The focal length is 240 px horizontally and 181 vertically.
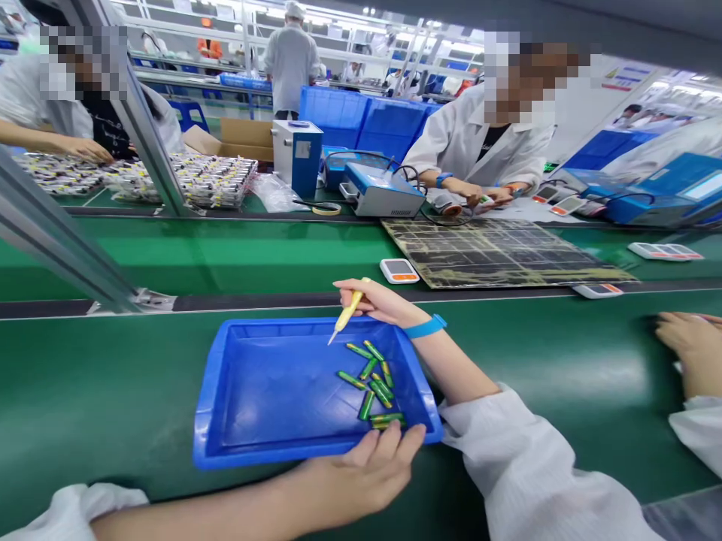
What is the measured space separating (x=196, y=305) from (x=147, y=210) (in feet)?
1.46

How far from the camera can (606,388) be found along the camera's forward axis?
1.547ft

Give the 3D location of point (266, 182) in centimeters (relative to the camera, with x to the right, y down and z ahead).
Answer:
(-28.3, -34.8, 66.6)

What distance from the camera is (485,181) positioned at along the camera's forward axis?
44.59 inches

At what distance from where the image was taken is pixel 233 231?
66.3cm

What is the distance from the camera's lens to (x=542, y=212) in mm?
1041

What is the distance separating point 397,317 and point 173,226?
644mm

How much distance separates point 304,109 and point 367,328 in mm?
2470

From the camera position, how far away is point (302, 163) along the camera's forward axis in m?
0.63

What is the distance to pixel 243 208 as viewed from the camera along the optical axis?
589mm

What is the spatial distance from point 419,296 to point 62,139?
42.40 inches

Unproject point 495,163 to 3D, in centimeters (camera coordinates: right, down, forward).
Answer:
(51.9, -56.0, 105.5)

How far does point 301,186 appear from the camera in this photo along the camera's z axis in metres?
0.69

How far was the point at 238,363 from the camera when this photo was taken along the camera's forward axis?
0.31 m

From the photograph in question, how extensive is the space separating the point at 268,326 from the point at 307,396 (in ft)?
0.43

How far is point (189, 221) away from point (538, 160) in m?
1.21

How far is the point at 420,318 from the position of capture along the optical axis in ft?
1.09

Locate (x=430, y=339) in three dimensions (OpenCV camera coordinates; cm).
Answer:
(8.7, 12.0, 33.0)
